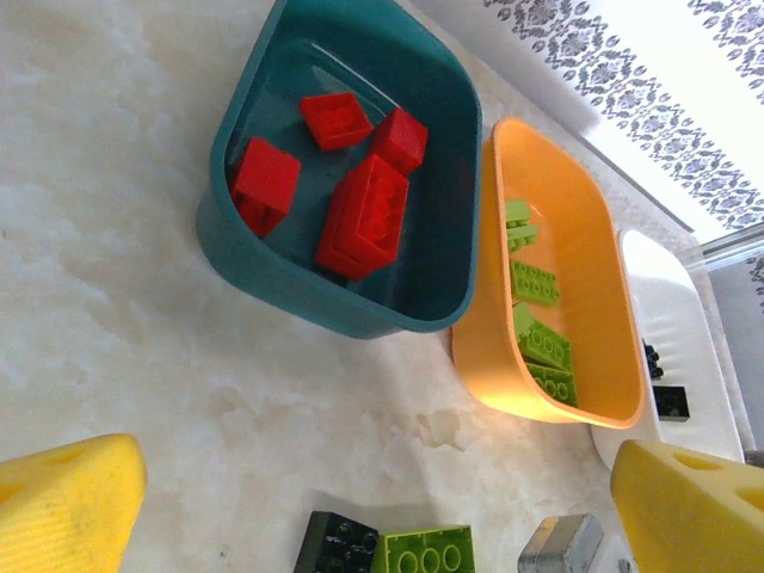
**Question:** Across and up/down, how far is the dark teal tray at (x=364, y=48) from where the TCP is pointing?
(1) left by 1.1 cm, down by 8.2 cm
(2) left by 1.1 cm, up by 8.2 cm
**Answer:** (2)

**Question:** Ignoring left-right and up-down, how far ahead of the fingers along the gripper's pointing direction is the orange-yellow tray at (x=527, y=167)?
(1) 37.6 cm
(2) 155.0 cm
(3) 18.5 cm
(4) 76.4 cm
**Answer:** (1)

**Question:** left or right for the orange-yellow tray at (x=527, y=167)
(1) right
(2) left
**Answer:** (1)

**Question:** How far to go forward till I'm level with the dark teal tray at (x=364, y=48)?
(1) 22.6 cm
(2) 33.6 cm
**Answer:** (2)

